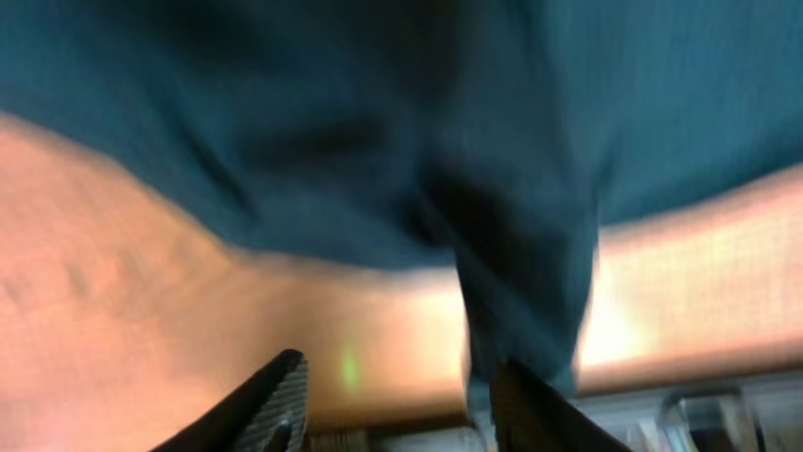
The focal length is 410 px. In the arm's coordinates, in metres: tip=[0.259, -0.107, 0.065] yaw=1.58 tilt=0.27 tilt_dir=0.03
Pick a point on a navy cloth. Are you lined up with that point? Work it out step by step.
Navy cloth: pixel (385, 133)
Going straight down, the gripper lands at: (401, 175)
Error right in the image ≈ -0.006 m
Error up in the image ≈ 0.018 m
Image right, in the arm's axes = (cos(yaw), sin(yaw)) = (cos(1.58), sin(1.58)) = (-0.009, 1.000)
Image up, in the arm's axes = (-sin(yaw), cos(yaw)) = (-1.000, -0.009)
Move = error right * image right + error up * image up = -0.006 * (-0.009, 1.000) + 0.018 * (-1.000, -0.009) = (-0.018, -0.006) m
Target = tip + move = (0.259, -0.107) + (-0.018, -0.006) = (0.241, -0.113) m
Distance to move = sqrt((-0.018)^2 + (-0.006)^2) = 0.019 m
Lined up (within 0.02 m)? 0.019 < 0.02, so yes
